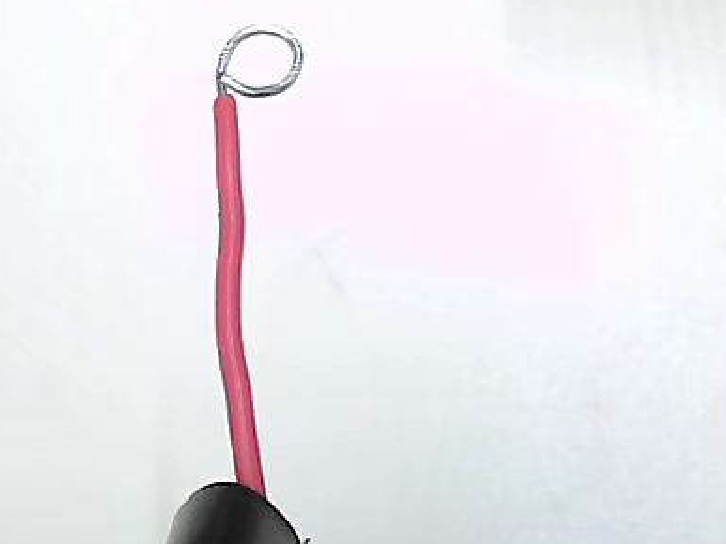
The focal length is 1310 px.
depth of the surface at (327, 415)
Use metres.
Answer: ~0.243m.
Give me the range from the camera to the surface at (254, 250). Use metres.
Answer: ~0.258m.
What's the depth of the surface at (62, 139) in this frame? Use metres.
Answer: ~0.270m.
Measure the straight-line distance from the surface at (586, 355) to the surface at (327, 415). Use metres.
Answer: ~0.051m.
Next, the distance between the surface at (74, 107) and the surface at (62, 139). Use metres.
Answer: ~0.008m.
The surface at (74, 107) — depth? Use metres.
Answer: ~0.274m.
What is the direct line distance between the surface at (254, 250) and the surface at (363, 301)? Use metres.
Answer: ~0.024m.
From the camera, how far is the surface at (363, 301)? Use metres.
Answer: ~0.253m.
